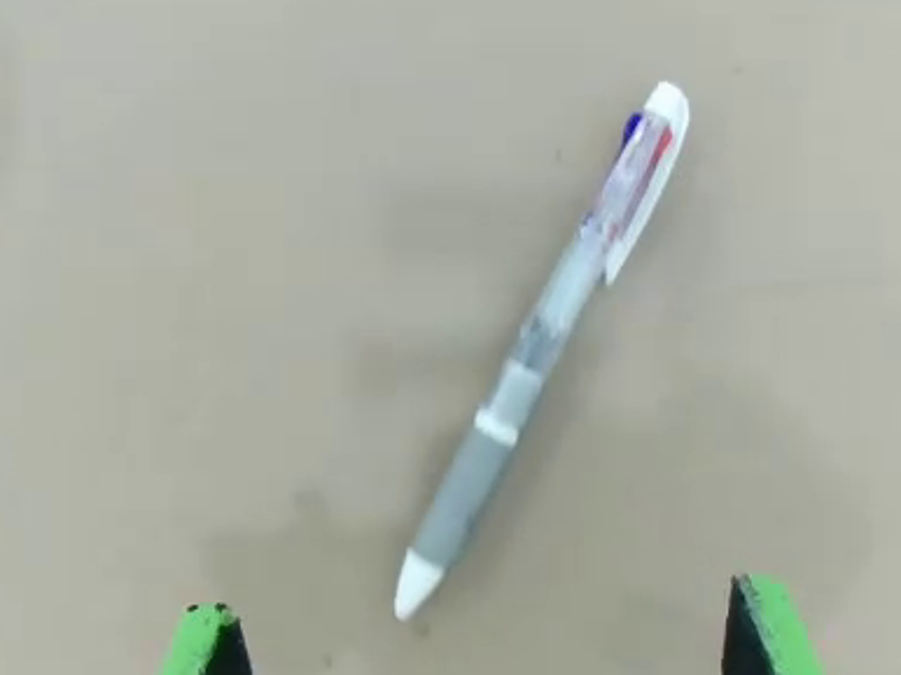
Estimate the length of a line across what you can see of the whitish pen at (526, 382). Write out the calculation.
Actual size ~ 14.9 cm
Edges: (402, 619), (680, 91)
Size in pixels = sqrt((680 - 402)**2 + (619 - 91)**2) = 597 px
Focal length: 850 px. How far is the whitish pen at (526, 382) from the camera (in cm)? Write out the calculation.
Depth = focal length * actual size / size in pixels = 850 * 14.9 / 597 = 21.2 cm
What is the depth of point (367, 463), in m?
0.208
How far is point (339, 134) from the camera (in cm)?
19.9
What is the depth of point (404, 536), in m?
0.211
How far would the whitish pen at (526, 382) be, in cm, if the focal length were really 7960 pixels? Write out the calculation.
Depth = focal length * actual size / size in pixels = 7960 * 14.9 / 597 = 198.7 cm
